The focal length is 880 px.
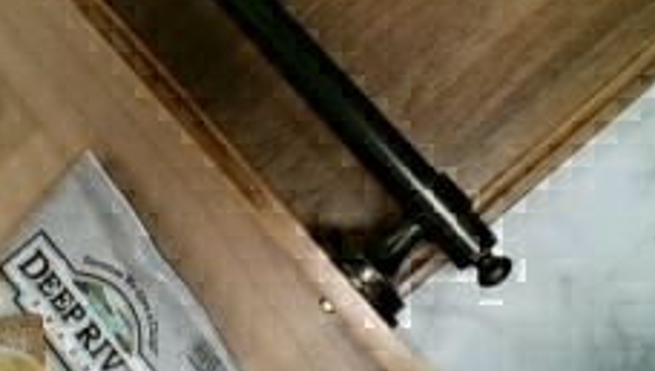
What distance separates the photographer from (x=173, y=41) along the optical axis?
0.447 m

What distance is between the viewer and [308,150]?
1.458 feet

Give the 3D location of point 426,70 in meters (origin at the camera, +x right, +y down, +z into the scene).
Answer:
(0.049, -0.057, 0.445)

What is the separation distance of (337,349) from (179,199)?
0.104 metres

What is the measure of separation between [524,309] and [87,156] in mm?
228

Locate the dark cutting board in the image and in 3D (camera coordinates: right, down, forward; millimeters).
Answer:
(521, 15), at (95, -84, 444)

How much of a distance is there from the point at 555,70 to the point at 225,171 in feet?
0.608

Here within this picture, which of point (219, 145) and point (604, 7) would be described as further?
point (604, 7)

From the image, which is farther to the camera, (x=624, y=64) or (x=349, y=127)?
(x=624, y=64)

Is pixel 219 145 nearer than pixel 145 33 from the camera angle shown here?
Yes

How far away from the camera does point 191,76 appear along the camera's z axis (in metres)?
0.446

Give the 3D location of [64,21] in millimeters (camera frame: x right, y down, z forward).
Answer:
(-133, -83, 435)

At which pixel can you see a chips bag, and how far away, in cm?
(47, 360), 39.4 cm

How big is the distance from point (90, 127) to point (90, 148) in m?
0.010

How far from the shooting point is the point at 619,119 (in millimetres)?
456

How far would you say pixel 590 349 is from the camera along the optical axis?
45.5 cm

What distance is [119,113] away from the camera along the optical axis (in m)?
0.433

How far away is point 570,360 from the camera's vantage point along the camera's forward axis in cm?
45.5

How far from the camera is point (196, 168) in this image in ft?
1.410

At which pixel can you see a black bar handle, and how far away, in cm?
[277, 44], 37.7 cm
